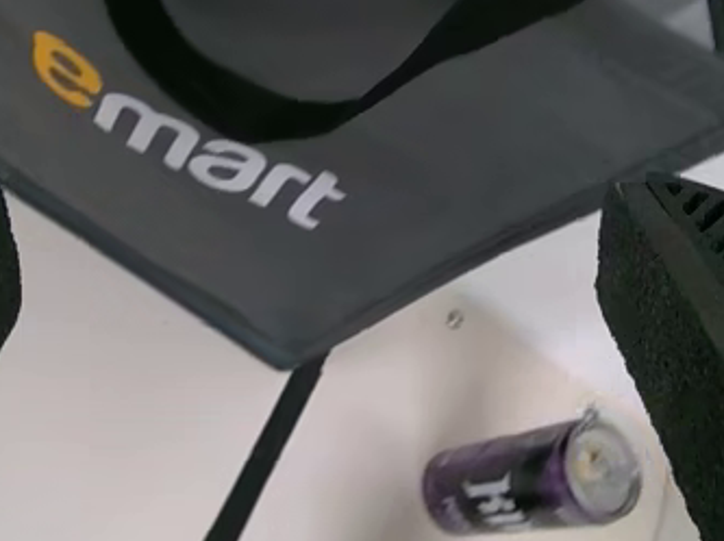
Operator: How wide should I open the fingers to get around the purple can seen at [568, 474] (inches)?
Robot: ~2.1 inches
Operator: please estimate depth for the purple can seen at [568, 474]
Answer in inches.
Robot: ~18.3 inches
